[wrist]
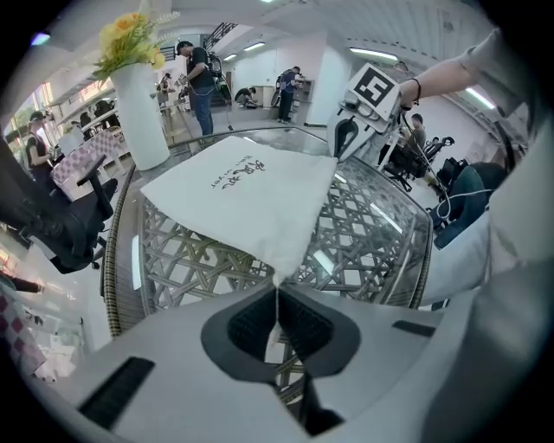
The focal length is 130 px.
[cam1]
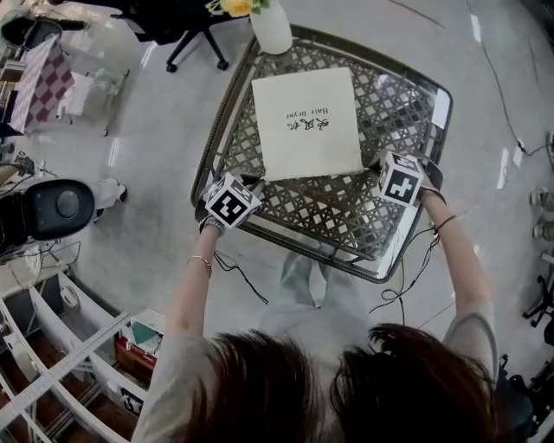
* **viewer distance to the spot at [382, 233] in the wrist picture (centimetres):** 19
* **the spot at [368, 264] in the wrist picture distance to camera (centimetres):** 15
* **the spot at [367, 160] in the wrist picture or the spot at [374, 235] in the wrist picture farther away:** spot at [367, 160] in the wrist picture
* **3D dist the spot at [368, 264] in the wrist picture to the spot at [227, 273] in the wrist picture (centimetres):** 18
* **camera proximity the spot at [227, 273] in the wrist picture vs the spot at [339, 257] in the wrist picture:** spot at [227, 273] in the wrist picture
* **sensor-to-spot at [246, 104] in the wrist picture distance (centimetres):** 336
